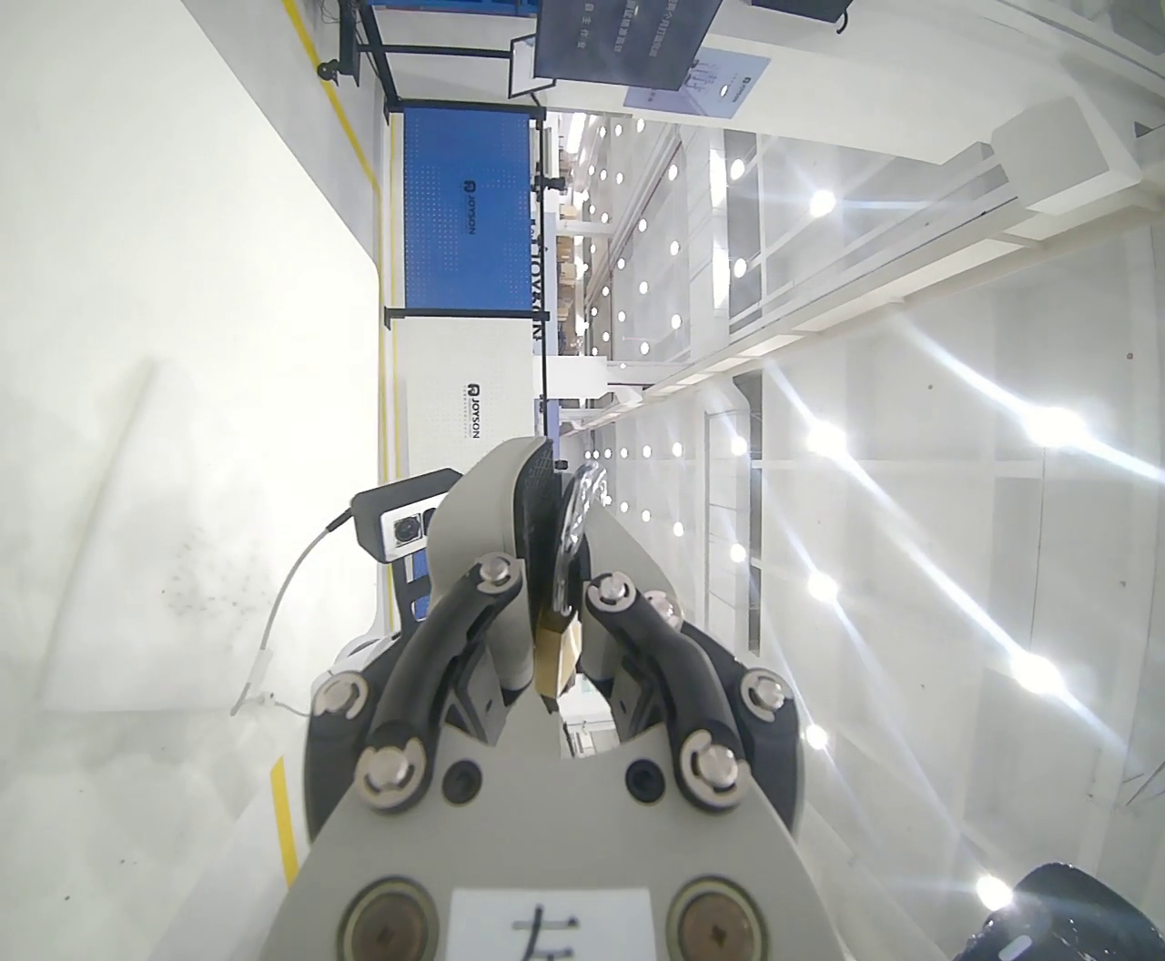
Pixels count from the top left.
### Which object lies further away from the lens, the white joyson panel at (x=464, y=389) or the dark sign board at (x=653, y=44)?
the white joyson panel

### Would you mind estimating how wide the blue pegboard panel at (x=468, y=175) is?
92.6 cm

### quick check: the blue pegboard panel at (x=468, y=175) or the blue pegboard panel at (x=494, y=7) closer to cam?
the blue pegboard panel at (x=494, y=7)

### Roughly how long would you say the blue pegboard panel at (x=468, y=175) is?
147.0 cm

